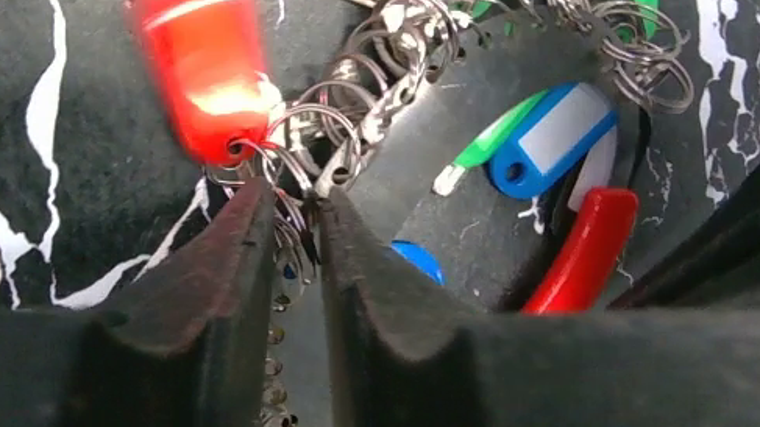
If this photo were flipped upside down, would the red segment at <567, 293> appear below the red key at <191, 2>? no
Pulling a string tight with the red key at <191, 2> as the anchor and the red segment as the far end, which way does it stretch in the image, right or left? right
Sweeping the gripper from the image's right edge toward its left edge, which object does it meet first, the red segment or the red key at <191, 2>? the red segment
